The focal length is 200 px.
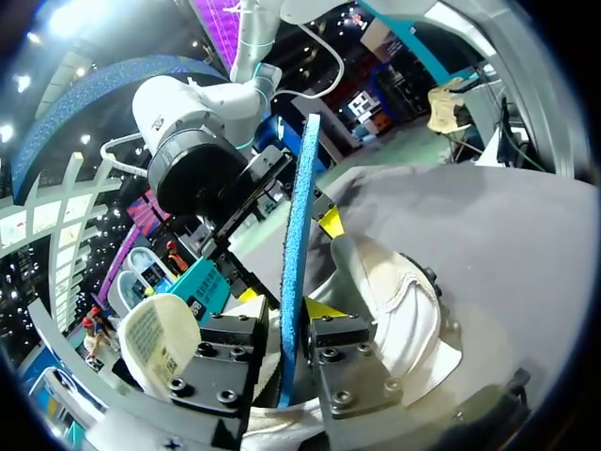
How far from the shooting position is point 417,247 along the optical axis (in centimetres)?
20.4

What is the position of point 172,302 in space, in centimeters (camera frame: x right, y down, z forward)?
(-7.9, 5.0, 10.6)

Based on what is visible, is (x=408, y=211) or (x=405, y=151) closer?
(x=408, y=211)

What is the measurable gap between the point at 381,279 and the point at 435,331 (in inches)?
1.84

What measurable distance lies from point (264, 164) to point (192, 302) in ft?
1.387

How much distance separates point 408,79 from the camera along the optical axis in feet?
10.132

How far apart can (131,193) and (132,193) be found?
0.039 meters

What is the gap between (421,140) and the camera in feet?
8.414

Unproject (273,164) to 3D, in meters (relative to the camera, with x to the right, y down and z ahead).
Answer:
(-0.016, -0.050, 0.160)

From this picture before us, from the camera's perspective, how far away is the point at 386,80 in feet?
11.694

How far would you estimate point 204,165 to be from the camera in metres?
0.127

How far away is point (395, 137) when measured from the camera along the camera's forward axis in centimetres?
371.9

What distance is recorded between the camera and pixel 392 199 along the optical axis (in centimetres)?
33.8

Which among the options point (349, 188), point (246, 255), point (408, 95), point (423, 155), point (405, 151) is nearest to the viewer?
point (349, 188)

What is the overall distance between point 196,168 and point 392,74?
17.715 feet

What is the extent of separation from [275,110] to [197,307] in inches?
258.22

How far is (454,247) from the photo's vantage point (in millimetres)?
156

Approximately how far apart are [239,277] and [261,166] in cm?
10.2

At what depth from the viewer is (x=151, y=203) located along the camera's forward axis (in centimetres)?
538.1

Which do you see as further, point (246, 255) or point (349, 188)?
point (246, 255)

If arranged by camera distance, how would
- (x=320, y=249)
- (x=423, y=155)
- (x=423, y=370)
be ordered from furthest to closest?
(x=423, y=155) → (x=320, y=249) → (x=423, y=370)

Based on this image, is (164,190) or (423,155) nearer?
(164,190)

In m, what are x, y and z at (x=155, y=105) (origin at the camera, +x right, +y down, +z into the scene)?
(-0.173, -0.149, 0.170)
